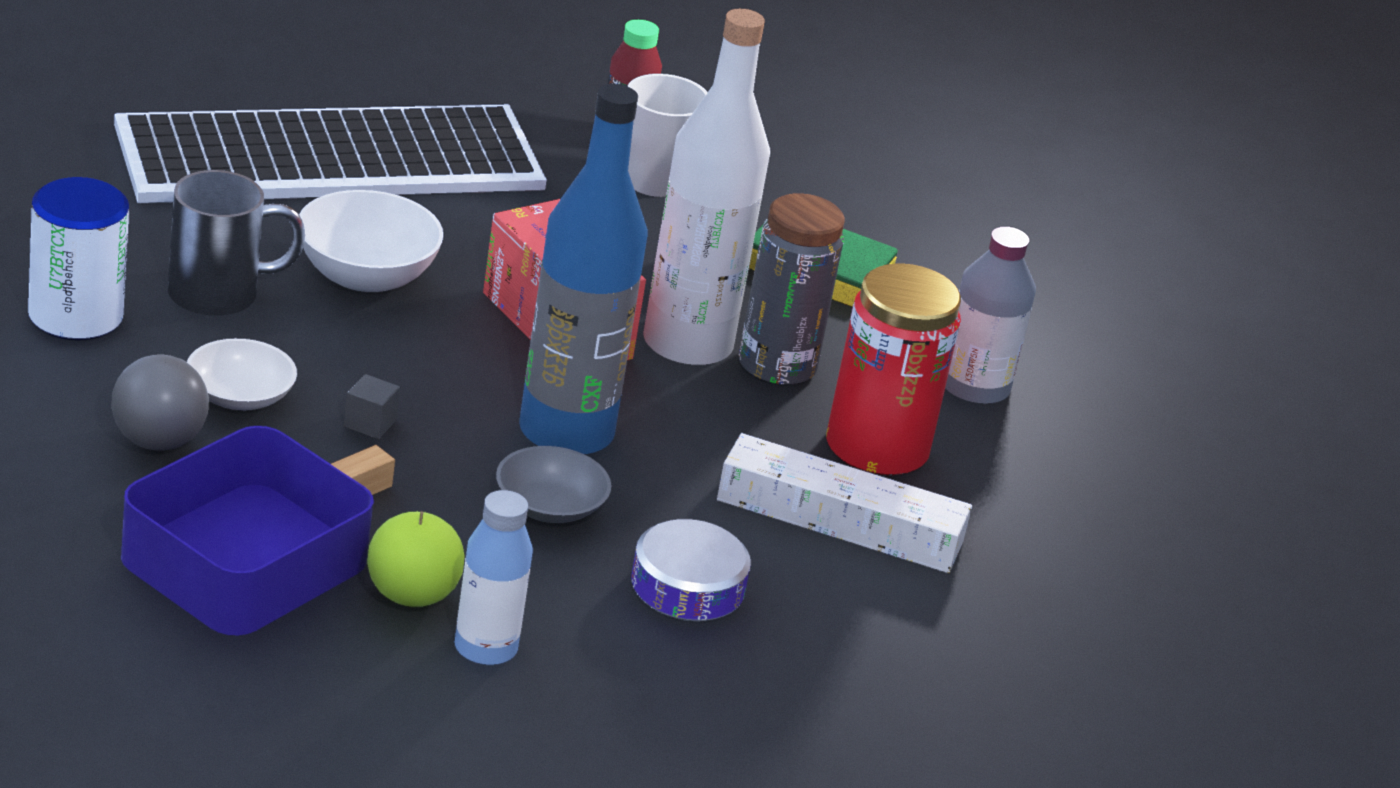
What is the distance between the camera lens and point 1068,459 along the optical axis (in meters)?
2.519

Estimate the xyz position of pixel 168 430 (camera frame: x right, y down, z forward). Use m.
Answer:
(-0.394, 0.027, 2.308)

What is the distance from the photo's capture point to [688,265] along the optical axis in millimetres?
2500

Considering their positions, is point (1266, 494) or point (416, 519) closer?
point (416, 519)

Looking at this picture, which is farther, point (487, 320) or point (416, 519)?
point (487, 320)

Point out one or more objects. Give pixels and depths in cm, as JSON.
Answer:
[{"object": "bowl", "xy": [555, 482], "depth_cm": 238.0}, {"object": "bottle", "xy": [495, 581], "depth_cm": 215.6}]

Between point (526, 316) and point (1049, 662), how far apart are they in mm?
537

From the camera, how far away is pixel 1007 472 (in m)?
2.490

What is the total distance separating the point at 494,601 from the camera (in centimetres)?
216.5

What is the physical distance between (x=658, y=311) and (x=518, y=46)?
1.674ft

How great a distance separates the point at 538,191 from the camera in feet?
8.991

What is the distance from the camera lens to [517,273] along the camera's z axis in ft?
8.324

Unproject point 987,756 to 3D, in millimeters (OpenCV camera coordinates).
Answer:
(203, 256, 2196)

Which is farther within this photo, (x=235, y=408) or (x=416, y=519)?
(x=235, y=408)

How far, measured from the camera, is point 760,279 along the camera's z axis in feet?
8.201

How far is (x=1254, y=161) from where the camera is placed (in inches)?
117.53

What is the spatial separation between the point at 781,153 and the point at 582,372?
55.0 cm

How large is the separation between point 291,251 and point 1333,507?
2.855 feet
